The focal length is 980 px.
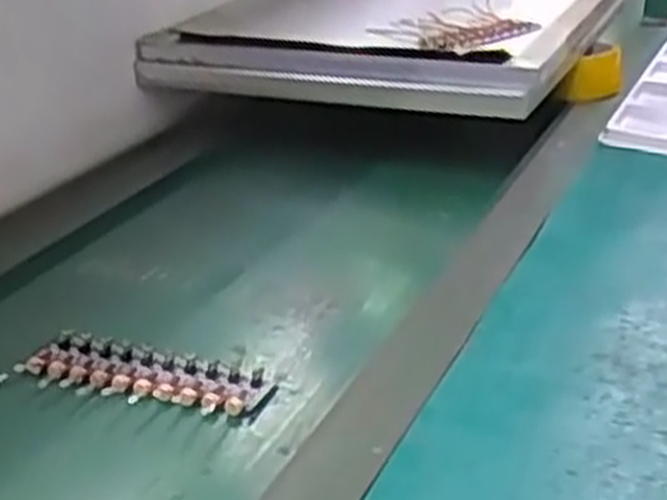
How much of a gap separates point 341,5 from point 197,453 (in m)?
0.814

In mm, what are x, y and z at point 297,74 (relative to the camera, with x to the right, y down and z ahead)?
(-34, -170, 1000)

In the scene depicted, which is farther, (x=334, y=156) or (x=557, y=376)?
(x=334, y=156)

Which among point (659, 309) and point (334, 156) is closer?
point (659, 309)

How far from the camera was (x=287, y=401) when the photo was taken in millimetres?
601

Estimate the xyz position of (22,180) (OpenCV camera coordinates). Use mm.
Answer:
(-313, -67, 1028)

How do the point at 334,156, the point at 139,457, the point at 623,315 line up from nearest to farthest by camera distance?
1. the point at 139,457
2. the point at 623,315
3. the point at 334,156

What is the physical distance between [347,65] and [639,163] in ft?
0.958

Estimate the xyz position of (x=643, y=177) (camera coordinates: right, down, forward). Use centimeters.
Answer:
(28.7, -6.6, 91.4)

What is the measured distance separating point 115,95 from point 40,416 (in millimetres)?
551

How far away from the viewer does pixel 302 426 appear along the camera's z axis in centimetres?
56.6

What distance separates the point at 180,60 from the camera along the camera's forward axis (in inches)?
41.71

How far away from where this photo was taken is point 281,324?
68.7 centimetres

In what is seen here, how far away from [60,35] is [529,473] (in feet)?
2.331

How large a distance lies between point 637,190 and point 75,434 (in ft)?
1.799

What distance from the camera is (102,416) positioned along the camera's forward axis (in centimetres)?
58.9

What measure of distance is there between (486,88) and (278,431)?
0.465m

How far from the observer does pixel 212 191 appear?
984 mm

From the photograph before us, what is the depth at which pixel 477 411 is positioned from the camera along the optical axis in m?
0.563

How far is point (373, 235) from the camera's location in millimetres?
979

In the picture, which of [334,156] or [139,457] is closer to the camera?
[139,457]

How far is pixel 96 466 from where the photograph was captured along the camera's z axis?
0.550 meters

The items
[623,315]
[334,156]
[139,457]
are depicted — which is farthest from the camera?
[334,156]
